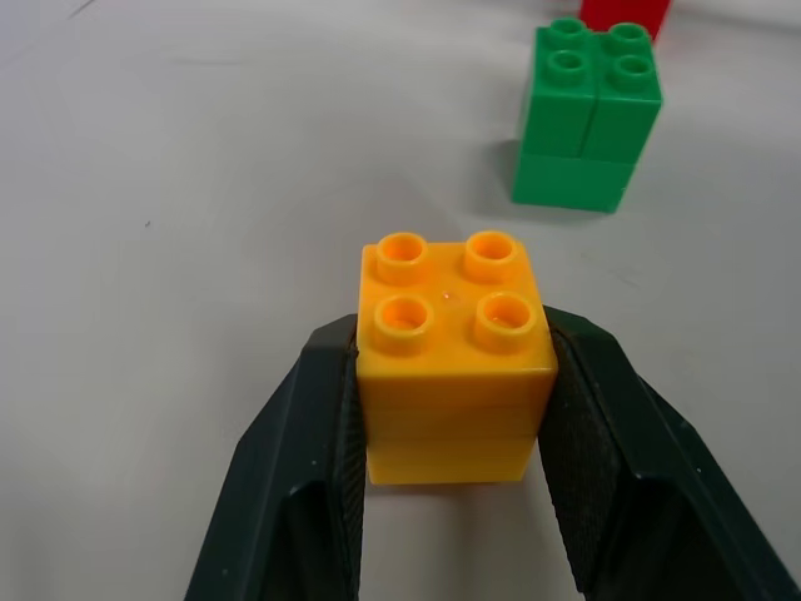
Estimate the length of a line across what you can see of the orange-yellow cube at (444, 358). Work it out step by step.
Actual size ≈ 3.0 cm
Edge pixels: (358, 360), (556, 357)
Size in the image = √((556 - 358)² + (360 - 357)²) = 198 px
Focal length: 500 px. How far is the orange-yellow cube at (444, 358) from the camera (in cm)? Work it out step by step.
Distance = focal length · actual size / size in the image = 500 · 3.0 / 198 = 7.6 cm
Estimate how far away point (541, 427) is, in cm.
8.4
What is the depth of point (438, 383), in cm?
7.4
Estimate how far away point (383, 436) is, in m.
0.084
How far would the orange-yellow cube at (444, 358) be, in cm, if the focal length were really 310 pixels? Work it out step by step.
Distance = focal length · actual size / size in the image = 310 · 3.0 / 198 = 4.7 cm
